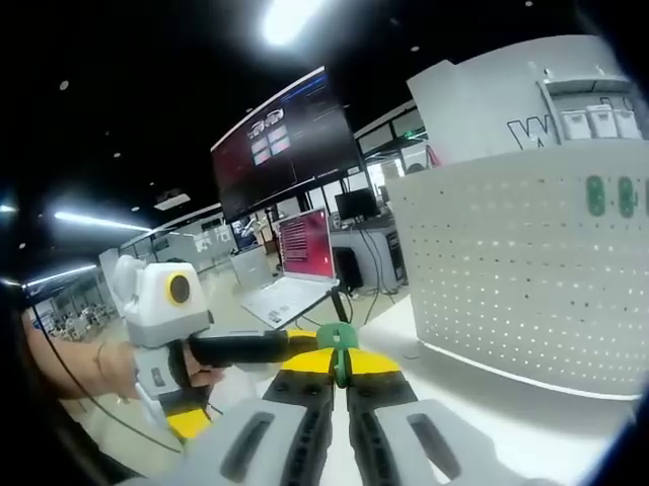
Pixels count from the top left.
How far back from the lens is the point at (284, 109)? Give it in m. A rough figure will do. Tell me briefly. Depth: 0.6 m.
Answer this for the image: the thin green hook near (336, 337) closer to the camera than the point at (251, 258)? yes
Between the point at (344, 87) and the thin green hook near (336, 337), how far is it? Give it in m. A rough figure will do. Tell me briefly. Roughly 3.2 m in a straight line.
